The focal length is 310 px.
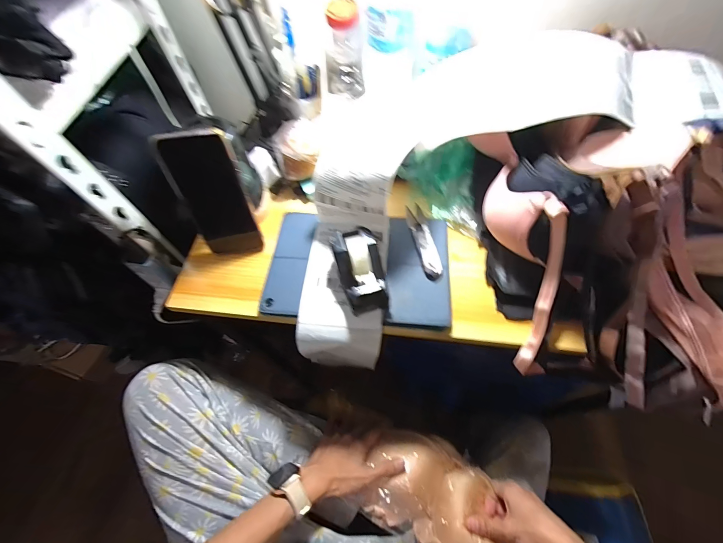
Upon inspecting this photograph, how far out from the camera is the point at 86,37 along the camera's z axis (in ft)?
1.050

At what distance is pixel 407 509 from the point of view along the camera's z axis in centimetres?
40.8

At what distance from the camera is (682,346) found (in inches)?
12.94

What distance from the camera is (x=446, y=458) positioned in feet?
1.502

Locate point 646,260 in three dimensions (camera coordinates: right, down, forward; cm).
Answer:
(29.4, -1.1, 31.7)

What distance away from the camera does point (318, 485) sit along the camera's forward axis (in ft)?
1.266

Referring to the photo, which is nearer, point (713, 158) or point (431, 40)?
point (713, 158)

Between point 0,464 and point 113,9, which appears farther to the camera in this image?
point 0,464

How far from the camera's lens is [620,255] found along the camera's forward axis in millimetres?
327

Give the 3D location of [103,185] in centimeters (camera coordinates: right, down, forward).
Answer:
(-29.6, -9.8, 35.4)

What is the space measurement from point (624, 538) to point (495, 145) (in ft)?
2.074

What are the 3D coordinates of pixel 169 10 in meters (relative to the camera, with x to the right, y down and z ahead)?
(-0.280, -0.380, 0.449)

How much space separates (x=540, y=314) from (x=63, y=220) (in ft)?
1.743

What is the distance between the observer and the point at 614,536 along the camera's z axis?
1.579 feet

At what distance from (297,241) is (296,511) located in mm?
332

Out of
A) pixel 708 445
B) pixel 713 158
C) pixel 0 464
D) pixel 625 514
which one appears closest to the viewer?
pixel 713 158

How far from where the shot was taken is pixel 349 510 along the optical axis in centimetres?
43.8

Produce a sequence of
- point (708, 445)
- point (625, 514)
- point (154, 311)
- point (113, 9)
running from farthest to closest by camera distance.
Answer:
point (708, 445) > point (625, 514) > point (154, 311) > point (113, 9)

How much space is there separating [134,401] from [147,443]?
0.187 feet

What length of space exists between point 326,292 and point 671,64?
479mm

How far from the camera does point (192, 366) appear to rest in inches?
17.88

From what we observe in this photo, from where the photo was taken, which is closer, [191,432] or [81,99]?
[81,99]

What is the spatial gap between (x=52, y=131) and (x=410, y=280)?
0.405 metres
